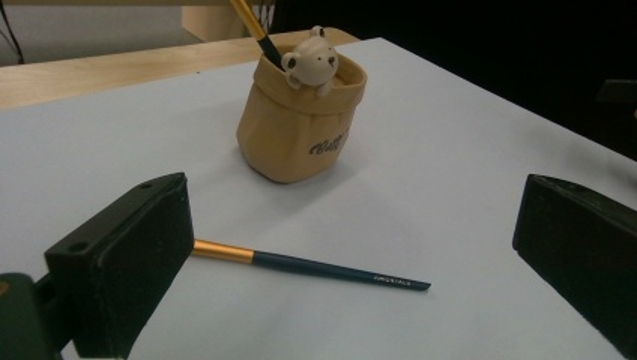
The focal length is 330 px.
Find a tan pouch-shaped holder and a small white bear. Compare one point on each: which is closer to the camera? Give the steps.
Tan pouch-shaped holder: pixel (293, 131), depth ~ 21.0 cm
Small white bear: pixel (310, 63), depth ~ 17.6 cm
Compare the depths: 17.6 < 21.0
Answer: small white bear
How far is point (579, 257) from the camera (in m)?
0.07
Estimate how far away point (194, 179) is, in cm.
21.9
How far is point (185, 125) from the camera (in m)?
0.26
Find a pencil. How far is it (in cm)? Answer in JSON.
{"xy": [284, 263], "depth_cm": 18.3}
